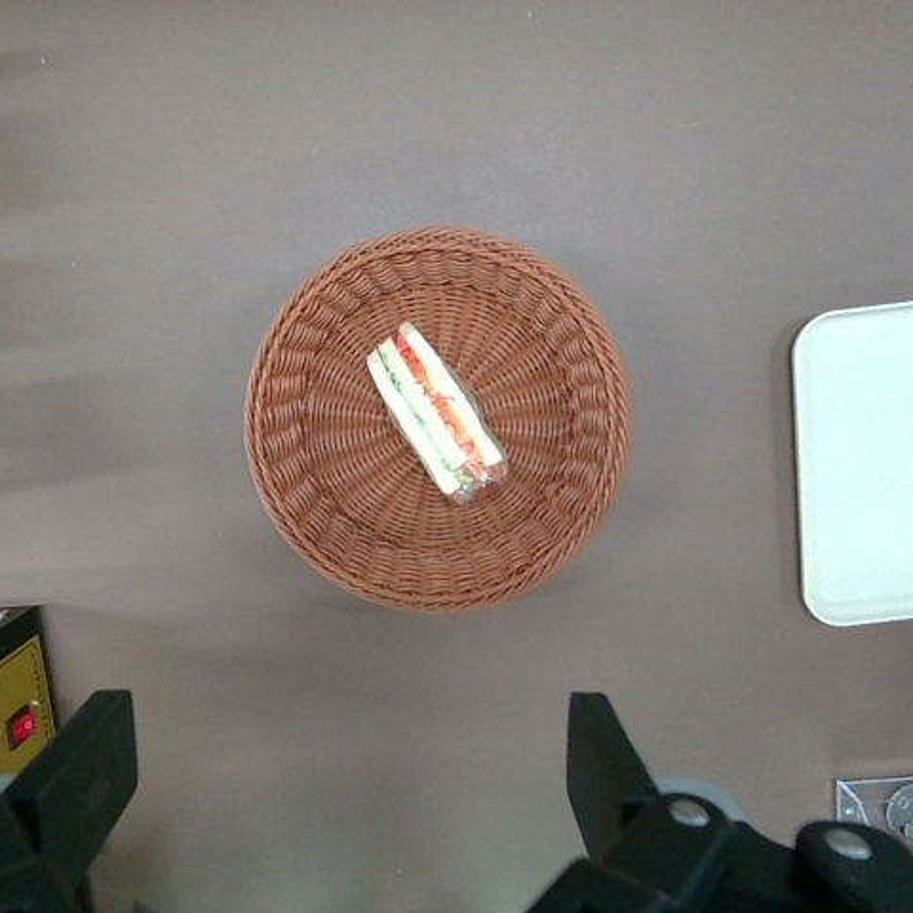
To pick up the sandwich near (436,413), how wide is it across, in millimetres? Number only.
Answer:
51
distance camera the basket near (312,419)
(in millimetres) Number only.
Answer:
608
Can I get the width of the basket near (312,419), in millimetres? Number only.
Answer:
293
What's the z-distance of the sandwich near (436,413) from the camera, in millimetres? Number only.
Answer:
519
